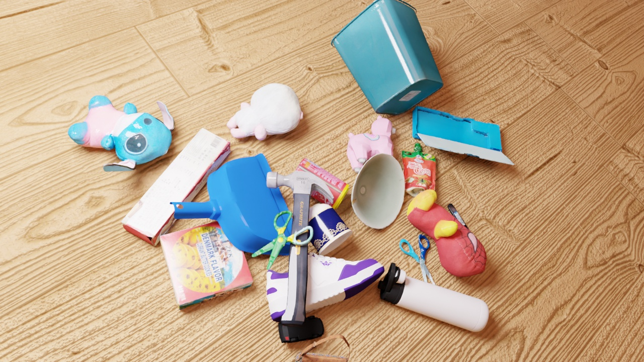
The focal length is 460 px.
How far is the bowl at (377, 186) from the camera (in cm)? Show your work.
Opposite edges: (377, 154), (377, 229)
Physical span across the line of sight ≈ 17.0 cm
Apparent span = 229 - 154 = 75 px
Depth = focal length · physical span / apparent span = 460 · 17.0 / 75 = 104.3 cm
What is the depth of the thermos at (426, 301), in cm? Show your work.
Opposite edges: (380, 280), (486, 323)
Physical span across the line of sight ≈ 23.5 cm
Apparent span = √((486 - 380)² + (323 - 280)²) = 114 px
Depth = focal length · physical span / apparent span = 460 · 23.5 / 114 = 94.8 cm
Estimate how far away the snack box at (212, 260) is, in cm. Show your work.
Opposite edges: (169, 276), (243, 252)
Physical span across the line of sight ≈ 15.1 cm
Apparent span = √((243 - 169)² + (276 - 252)²) = 78 px
Depth = focal length · physical span / apparent span = 460 · 15.1 / 78 = 89.1 cm
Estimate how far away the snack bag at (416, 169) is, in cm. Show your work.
Opposite edges: (416, 142), (422, 191)
Physical span across the line of sight ≈ 12.0 cm
Apparent span = √((422 - 416)² + (191 - 142)²) = 49 px
Depth = focal length · physical span / apparent span = 460 · 12.0 / 49 = 112.7 cm
